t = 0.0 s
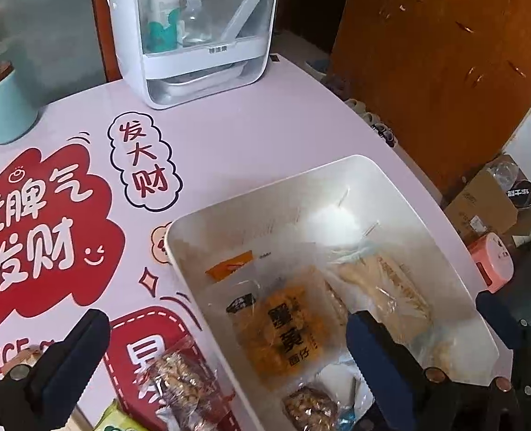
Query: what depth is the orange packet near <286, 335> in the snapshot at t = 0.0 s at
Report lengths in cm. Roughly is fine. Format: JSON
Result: {"result_cm": 21}
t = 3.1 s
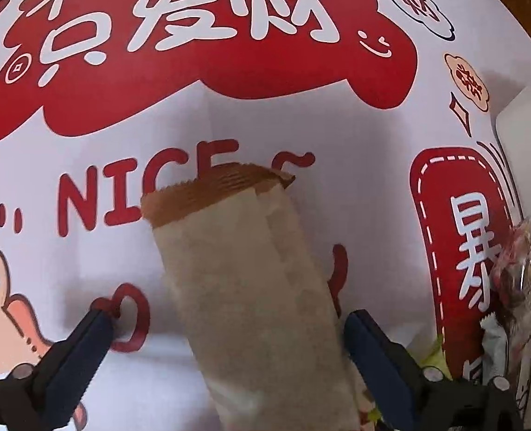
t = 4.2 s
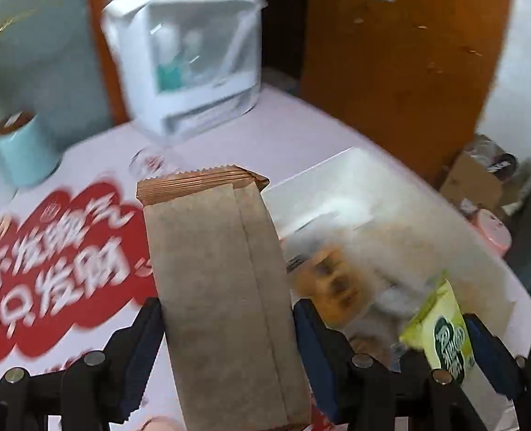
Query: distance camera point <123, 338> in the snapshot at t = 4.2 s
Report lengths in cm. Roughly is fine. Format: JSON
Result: {"result_cm": 8}
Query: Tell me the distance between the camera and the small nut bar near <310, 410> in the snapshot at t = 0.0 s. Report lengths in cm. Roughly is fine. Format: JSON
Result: {"result_cm": 21}
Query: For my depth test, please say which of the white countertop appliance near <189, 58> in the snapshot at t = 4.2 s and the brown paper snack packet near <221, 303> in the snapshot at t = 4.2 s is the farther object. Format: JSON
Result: {"result": "white countertop appliance"}
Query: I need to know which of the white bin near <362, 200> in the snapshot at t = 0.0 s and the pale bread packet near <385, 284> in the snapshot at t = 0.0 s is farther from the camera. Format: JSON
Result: {"result": "white bin"}
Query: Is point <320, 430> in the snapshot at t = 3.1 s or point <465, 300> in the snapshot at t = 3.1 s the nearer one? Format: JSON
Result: {"result": "point <320, 430> in the snapshot at t = 3.1 s"}
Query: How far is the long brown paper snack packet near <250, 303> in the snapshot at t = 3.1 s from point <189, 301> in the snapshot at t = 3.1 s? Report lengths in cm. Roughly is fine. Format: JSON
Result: {"result_cm": 2}
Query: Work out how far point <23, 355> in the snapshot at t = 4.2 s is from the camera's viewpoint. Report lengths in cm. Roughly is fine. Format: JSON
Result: {"result_cm": 22}
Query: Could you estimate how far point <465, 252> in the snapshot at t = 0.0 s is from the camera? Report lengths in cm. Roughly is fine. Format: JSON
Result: {"result_cm": 39}
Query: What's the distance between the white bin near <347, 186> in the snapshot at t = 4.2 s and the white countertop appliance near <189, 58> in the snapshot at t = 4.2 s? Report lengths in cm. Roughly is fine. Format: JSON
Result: {"result_cm": 36}
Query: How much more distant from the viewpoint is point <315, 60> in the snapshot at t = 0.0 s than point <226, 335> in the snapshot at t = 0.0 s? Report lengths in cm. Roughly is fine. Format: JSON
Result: {"result_cm": 215}
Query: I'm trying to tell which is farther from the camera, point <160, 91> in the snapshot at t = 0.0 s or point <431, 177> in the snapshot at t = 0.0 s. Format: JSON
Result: {"result": "point <431, 177> in the snapshot at t = 0.0 s"}
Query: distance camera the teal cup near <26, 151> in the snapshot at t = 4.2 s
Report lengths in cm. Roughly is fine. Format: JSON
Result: {"result_cm": 38}
